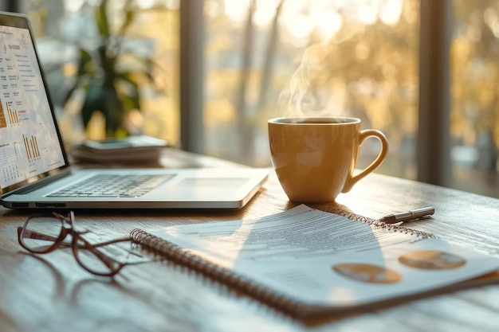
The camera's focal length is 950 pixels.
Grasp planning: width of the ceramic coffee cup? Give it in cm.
about 12.7 centimetres

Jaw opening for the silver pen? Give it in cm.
about 1.0 centimetres

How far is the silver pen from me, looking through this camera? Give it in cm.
about 97.6 centimetres

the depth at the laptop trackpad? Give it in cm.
about 112.7 centimetres

